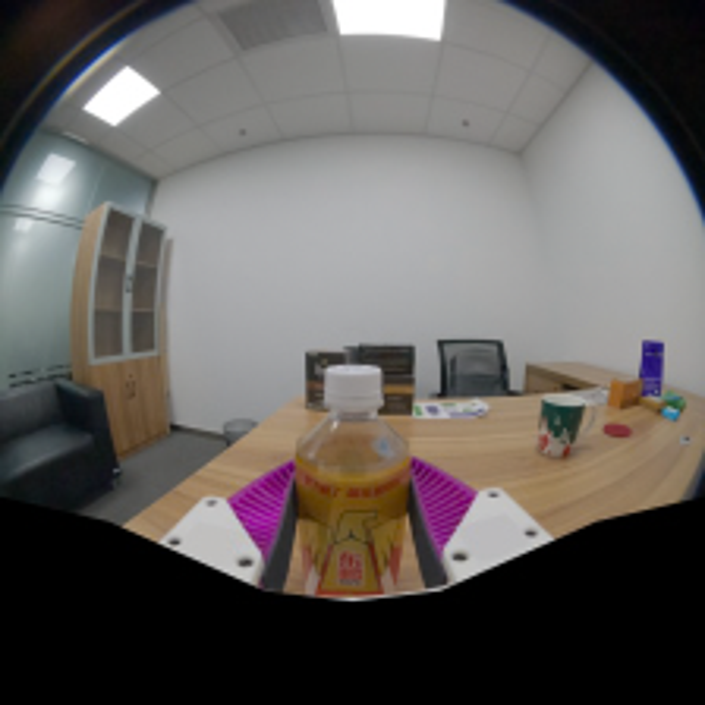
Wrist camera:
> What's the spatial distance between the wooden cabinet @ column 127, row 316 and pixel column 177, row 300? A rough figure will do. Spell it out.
Fifty-two centimetres.
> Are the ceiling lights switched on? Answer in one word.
Yes
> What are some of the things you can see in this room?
Bottle, mug, desk, office chair, cabinet, black sofa
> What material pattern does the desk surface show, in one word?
Woodgrain
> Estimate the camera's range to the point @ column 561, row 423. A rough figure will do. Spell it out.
Thirty-two centimetres.
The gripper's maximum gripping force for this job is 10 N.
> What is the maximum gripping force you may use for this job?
The maximum gripping force is 10 N.
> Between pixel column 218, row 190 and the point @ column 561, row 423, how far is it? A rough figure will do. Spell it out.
Two hundred fifty-eight centimetres.
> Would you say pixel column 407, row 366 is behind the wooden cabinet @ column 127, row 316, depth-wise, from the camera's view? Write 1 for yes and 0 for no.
0
